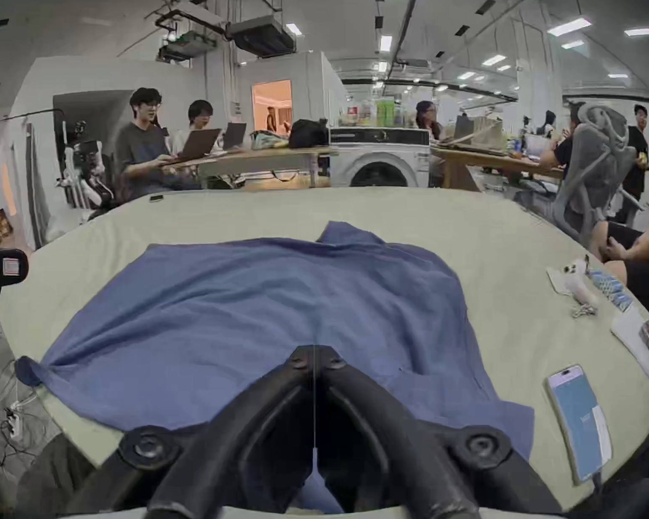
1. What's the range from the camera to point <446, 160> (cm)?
121.0
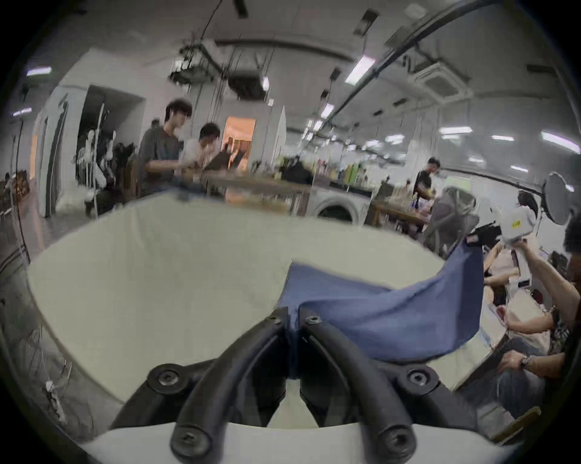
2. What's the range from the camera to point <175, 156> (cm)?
117.1
